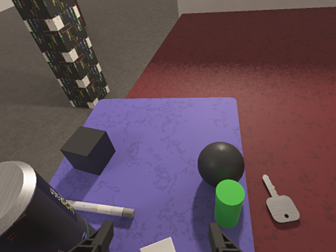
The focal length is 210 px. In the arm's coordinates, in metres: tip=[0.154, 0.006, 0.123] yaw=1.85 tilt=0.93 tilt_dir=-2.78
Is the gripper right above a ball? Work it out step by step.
Ball: at (220, 163)
Where the gripper would land if it went straight down: (167, 245)
Offset right in the image ≈ 0.053 m
Offset up in the image ≈ 0.067 m
Image right, in the arm's axes = (cos(yaw), sin(yaw)) = (cos(1.85), sin(1.85)) = (-0.276, 0.961)
Image up, in the arm's axes = (-sin(yaw), cos(yaw)) = (-0.961, -0.276)
Move = offset right · image right + offset up · image up = 0.053 · (-0.276, 0.961) + 0.067 · (-0.961, -0.276) = (-0.079, 0.032) m
Goal = tip + move = (0.154, 0.006) + (-0.079, 0.032) = (0.075, 0.038) m
Length of the move = √((-0.079)² + 0.032²) = 0.085 m
Lined up (within 0.02 m)? 0.085 ≥ 0.02, so no
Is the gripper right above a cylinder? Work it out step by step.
Cylinder: at (228, 203)
Where the gripper would land if it went straight down: (167, 245)
Offset right in the image ≈ 0.053 m
Offset up in the image ≈ 0.024 m
Image right, in the arm's axes = (cos(yaw), sin(yaw)) = (cos(1.85), sin(1.85)) = (-0.276, 0.961)
Image up, in the arm's axes = (-sin(yaw), cos(yaw)) = (-0.961, -0.276)
Move = offset right · image right + offset up · image up = 0.053 · (-0.276, 0.961) + 0.024 · (-0.961, -0.276) = (-0.038, 0.044) m
Goal = tip + move = (0.154, 0.006) + (-0.038, 0.044) = (0.116, 0.050) m
Length of the move = √((-0.038)² + 0.044²) = 0.058 m
Lined up (within 0.02 m)? 0.058 ≥ 0.02, so no
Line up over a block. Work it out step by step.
Block: at (88, 150)
Where the gripper would land if it went straight down: (167, 245)
Offset right in the image ≈ -0.095 m
Offset up in the image ≈ 0.100 m
Image right, in the arm's axes = (cos(yaw), sin(yaw)) = (cos(1.85), sin(1.85)) = (-0.276, 0.961)
Image up, in the arm's axes = (-sin(yaw), cos(yaw)) = (-0.961, -0.276)
Move = offset right · image right + offset up · image up = -0.095 · (-0.276, 0.961) + 0.100 · (-0.961, -0.276) = (-0.070, -0.119) m
Goal = tip + move = (0.154, 0.006) + (-0.070, -0.119) = (0.084, -0.113) m
Length of the move = √((-0.070)² + (-0.119)²) = 0.138 m
Lined up already (within 0.02 m)? 0.138 ≥ 0.02, so no
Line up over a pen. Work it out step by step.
Pen: at (102, 209)
Where the gripper would land if it went straight down: (167, 245)
Offset right in the image ≈ -0.076 m
Offset up in the image ≈ 0.043 m
Image right, in the arm's axes = (cos(yaw), sin(yaw)) = (cos(1.85), sin(1.85)) = (-0.276, 0.961)
Image up, in the arm's axes = (-sin(yaw), cos(yaw)) = (-0.961, -0.276)
Move = offset right · image right + offset up · image up = -0.076 · (-0.276, 0.961) + 0.043 · (-0.961, -0.276) = (-0.020, -0.085) m
Goal = tip + move = (0.154, 0.006) + (-0.020, -0.085) = (0.134, -0.079) m
Length of the move = √((-0.020)² + (-0.085)²) = 0.087 m
Lined up already (within 0.02 m)? 0.087 ≥ 0.02, so no
